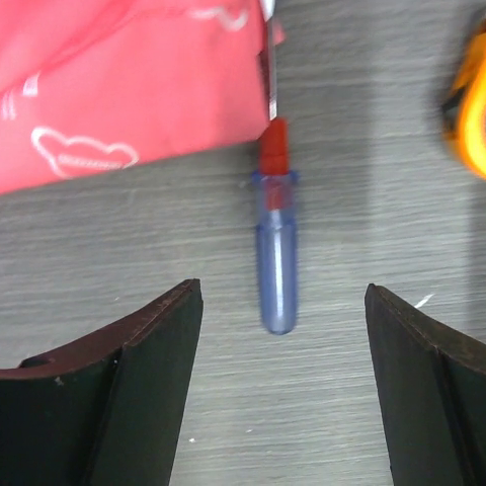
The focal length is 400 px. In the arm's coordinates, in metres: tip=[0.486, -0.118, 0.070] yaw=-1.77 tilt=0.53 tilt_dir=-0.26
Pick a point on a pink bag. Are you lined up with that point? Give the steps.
Pink bag: pixel (82, 88)
Spot straight below the gripper: (281, 255)
Offset right in the picture: about -0.063 m
Offset up in the picture: about 0.070 m
Picture right, in the arm's axes = (cos(yaw), sin(yaw)) = (cos(-1.77), sin(-1.77)) = (-0.198, -0.980)
Picture up, in the arm's axes = (-sin(yaw), cos(yaw)) = (0.980, -0.198)
Move = offset right * picture right + offset up * picture up = -0.063 * (-0.198, -0.980) + 0.070 * (0.980, -0.198) = (0.081, 0.048) m
Target = tip + move = (0.486, -0.118) + (0.081, 0.048) = (0.567, -0.070) m
Length of the move = sqrt(0.081^2 + 0.048^2) = 0.094 m
Lined up (within 0.02 m)? 0.094 >= 0.02, so no
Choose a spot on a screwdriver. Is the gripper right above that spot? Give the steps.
Screwdriver: pixel (273, 179)
Spot straight below the gripper: (281, 255)
Offset right in the picture: about -0.003 m
Offset up in the picture: about 0.035 m
Picture right, in the arm's axes = (cos(yaw), sin(yaw)) = (cos(-1.77), sin(-1.77)) = (-0.198, -0.980)
Picture up, in the arm's axes = (-sin(yaw), cos(yaw)) = (0.980, -0.198)
Move = offset right * picture right + offset up * picture up = -0.003 * (-0.198, -0.980) + 0.035 * (0.980, -0.198) = (0.035, -0.004) m
Target = tip + move = (0.486, -0.118) + (0.035, -0.004) = (0.521, -0.122) m
Length of the move = sqrt(0.035^2 + (-0.004)^2) = 0.035 m
Lined up (within 0.02 m)? 0.035 >= 0.02, so no
